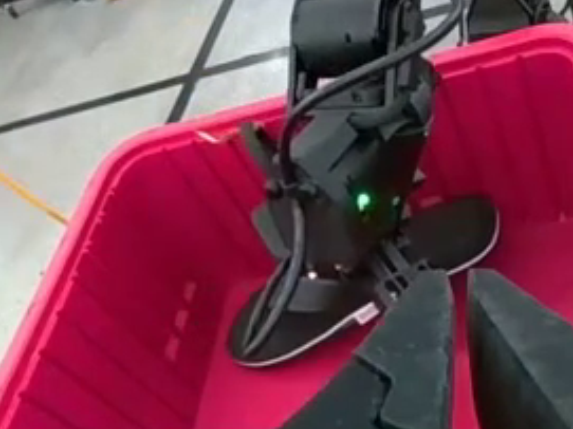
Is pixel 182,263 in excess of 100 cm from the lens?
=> No.
